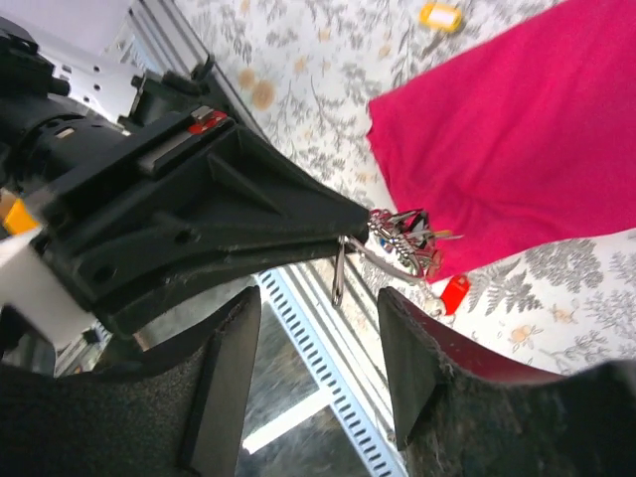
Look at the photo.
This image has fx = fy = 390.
Q: Along the viewing direction, how far away is the point at (348,270)?
a: 105.4 cm b: 48.4 cm
A: b
Q: Depth reading at the point at (479,313)?
a: 29.4 cm b: 41.3 cm c: 58.0 cm
A: b
Q: Which is further into the scene, the point at (506,319) or the point at (404,409)?
a: the point at (506,319) b: the point at (404,409)
A: a
Q: Is the point at (366,360) more distant from the camera than 32 cm?
a: No b: Yes
A: b
Q: Depth of the point at (149,366) from the viewer?
a: 7.3 cm b: 12.9 cm c: 4.1 cm
A: a
Q: How far do you reckon the point at (506,319) is from the point at (149,366)?
a: 19.8 cm b: 40.0 cm
A: b
Q: What is the distance between the camera and the point at (438,122)?
a: 40.5 cm b: 66.9 cm
A: a
